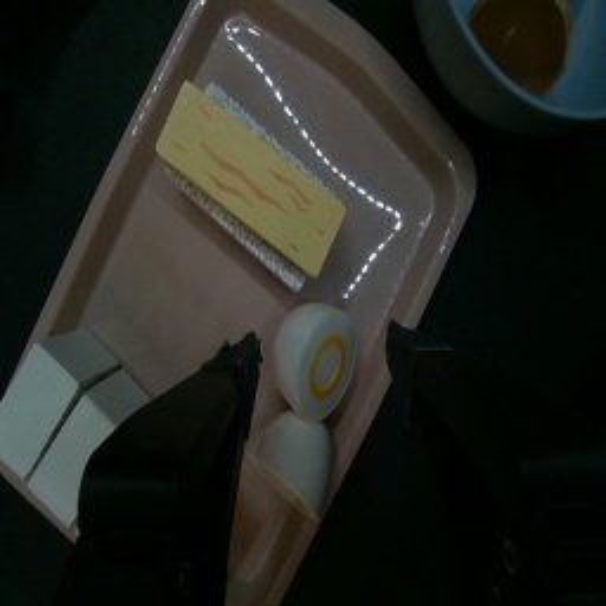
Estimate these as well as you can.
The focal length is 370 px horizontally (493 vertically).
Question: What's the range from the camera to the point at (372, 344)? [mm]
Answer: About 186mm from the camera.

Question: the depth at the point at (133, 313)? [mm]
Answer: About 182mm from the camera.

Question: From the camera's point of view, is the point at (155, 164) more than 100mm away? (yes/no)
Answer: Yes.

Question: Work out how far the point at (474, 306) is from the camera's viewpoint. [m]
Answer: Approximately 0.190m.

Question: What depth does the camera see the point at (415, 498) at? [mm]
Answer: I'd say 194mm.

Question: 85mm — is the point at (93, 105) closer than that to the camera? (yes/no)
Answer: No.

